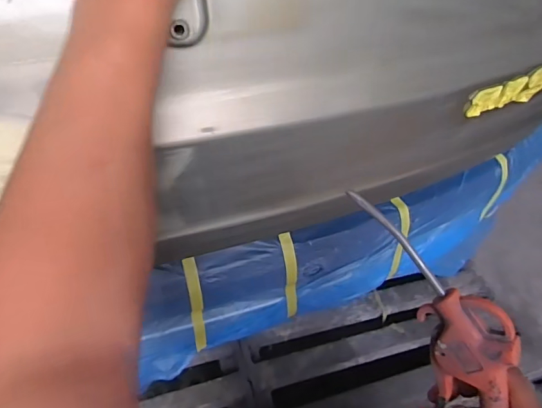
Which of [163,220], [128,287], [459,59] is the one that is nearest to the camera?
[128,287]

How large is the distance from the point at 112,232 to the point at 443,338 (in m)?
0.230

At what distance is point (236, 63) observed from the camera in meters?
0.358

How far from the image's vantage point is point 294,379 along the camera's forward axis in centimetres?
110.8

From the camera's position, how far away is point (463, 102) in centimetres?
47.0

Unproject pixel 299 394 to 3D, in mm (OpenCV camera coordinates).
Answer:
(73, 494, 1101)

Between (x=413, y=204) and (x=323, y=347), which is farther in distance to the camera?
(x=323, y=347)

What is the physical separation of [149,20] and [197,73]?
84mm

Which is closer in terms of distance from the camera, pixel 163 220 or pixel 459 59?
pixel 163 220

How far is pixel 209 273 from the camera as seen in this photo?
0.516 m

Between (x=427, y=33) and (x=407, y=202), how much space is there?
0.240m

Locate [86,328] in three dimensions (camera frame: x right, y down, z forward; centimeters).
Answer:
(-9.3, 6.3, 22.0)

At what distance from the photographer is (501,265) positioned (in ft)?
4.511

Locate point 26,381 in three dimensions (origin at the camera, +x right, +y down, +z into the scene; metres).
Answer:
(-0.111, 0.081, 0.198)

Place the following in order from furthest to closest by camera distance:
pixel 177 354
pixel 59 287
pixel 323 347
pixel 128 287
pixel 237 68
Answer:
pixel 323 347
pixel 177 354
pixel 237 68
pixel 128 287
pixel 59 287

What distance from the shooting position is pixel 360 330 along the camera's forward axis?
50.65 inches

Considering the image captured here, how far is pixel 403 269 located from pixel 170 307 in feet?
1.219

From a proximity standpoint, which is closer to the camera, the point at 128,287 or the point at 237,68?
the point at 128,287

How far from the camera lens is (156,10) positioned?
27.2 cm

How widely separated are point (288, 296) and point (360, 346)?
63.9 centimetres

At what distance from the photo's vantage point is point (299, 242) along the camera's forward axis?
54.8 centimetres

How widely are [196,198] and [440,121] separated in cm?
27.9

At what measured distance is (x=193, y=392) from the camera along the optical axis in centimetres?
104.9
